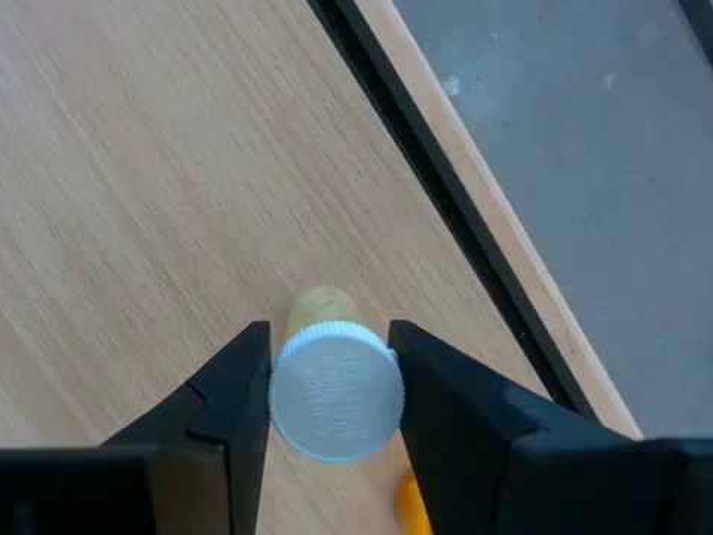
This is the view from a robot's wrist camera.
Q: Before the grasp: does the white cap fit within a 5 centimeters grip aperture? Yes or no?
A: Yes
Q: What is the distance between the camera and the white cap? [centimetres] Number only.
A: 9.1
